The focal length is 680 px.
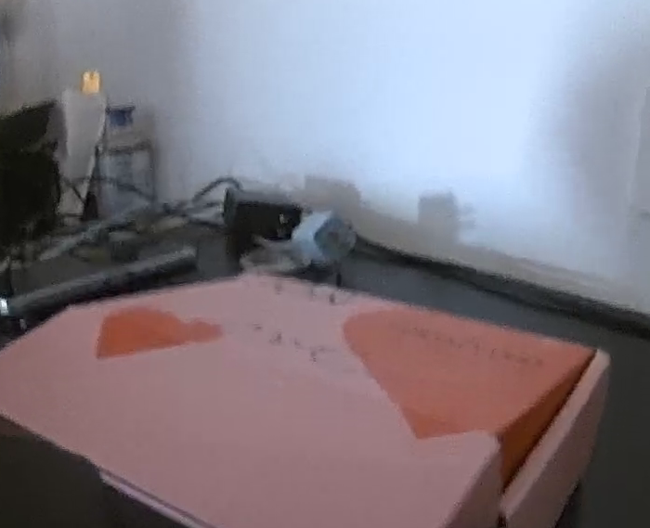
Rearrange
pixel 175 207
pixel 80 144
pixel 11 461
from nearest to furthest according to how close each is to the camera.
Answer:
pixel 11 461 < pixel 175 207 < pixel 80 144

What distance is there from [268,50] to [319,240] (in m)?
0.24

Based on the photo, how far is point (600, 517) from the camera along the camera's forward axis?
0.24 meters

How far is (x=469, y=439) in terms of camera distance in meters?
0.14

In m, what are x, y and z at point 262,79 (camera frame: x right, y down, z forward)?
(-0.061, -0.178, 0.647)

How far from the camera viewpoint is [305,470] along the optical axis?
13.9cm

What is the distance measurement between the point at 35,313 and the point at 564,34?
1.347ft

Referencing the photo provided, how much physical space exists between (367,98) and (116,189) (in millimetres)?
326

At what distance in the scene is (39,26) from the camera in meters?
0.91

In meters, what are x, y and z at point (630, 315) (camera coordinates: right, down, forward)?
(0.195, 0.029, 0.414)

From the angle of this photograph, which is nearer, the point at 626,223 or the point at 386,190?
the point at 626,223

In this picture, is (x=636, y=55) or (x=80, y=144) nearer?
(x=636, y=55)

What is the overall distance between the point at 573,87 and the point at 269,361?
1.178ft

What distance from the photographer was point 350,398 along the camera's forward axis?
0.16 meters

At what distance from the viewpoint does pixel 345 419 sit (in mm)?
155

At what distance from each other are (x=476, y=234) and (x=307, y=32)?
239 millimetres

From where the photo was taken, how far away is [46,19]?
0.89 m

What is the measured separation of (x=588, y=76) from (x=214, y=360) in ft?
1.21

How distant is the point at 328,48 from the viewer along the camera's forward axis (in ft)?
1.93

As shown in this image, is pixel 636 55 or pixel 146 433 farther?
pixel 636 55

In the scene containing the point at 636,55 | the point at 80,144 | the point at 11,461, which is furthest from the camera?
the point at 80,144

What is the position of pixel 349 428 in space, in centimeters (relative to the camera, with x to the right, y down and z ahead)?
(0.5, 3.7, 15.1)

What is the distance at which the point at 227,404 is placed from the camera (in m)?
0.17
